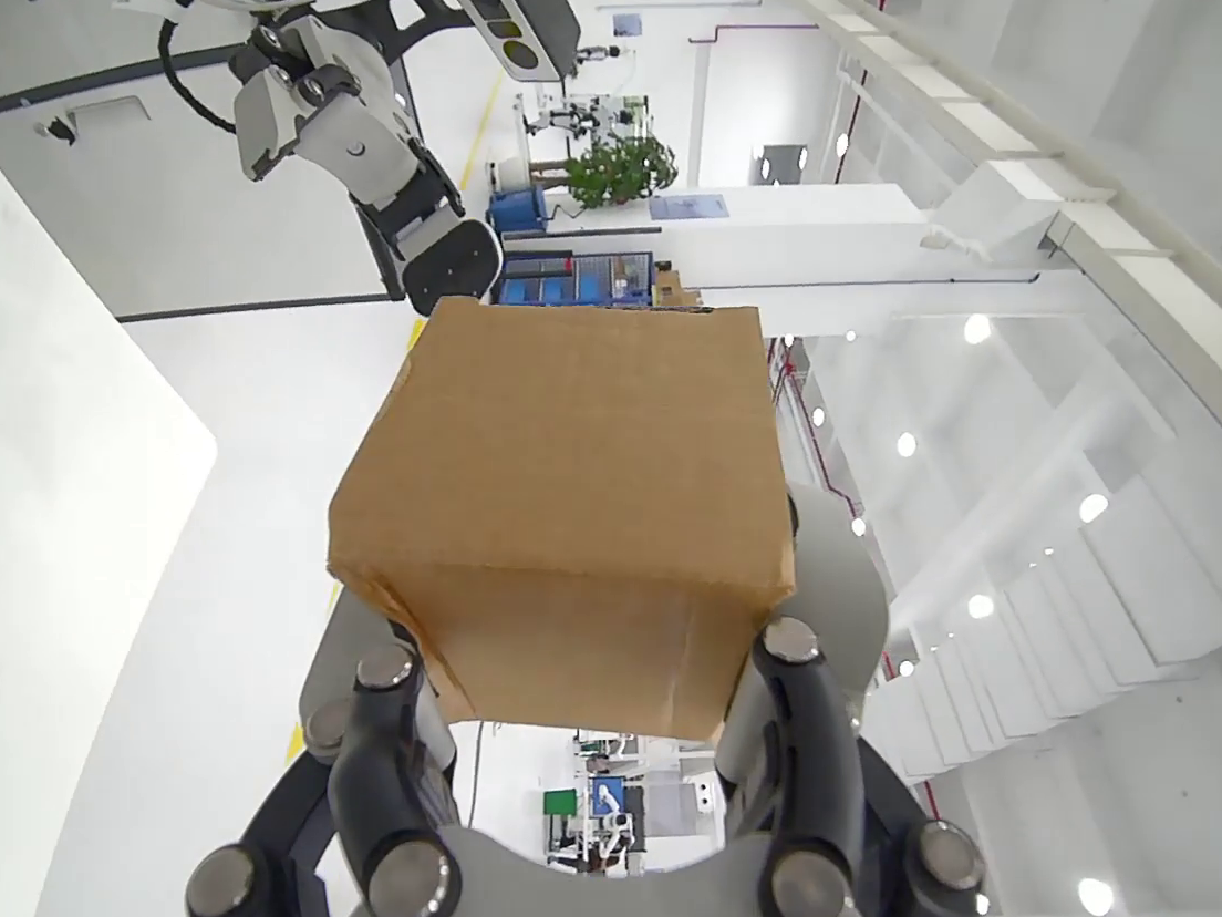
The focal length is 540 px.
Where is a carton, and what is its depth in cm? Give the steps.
Pixel: (567, 493)
Opposite edges: (329, 511), (791, 526)
Size in the image = sqrt((791 - 329)**2 + (526 - 511)**2) = 462 px
True size ~ 7.8 cm
Distance = focal length * true size / size in the image = 540 * 7.8 / 462 = 9.1 cm
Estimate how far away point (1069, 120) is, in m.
3.981
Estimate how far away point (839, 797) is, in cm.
7.0
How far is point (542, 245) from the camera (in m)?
4.912
